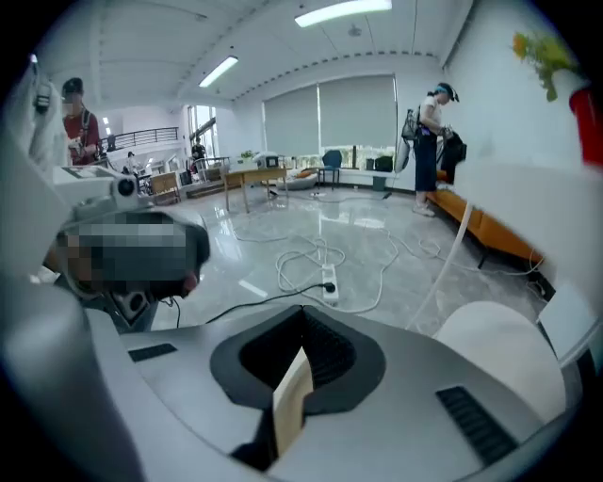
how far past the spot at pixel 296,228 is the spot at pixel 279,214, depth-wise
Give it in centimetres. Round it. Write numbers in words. thirty-five centimetres
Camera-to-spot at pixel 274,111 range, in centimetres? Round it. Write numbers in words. three hundred twenty-three centimetres
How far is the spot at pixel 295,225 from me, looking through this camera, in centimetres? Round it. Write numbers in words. one hundred fifteen centimetres
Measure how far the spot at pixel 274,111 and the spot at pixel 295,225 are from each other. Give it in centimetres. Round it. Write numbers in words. four hundred six centimetres
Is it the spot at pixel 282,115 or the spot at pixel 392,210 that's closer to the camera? the spot at pixel 392,210
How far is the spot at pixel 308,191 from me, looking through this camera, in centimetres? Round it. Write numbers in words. two hundred sixty-seven centimetres
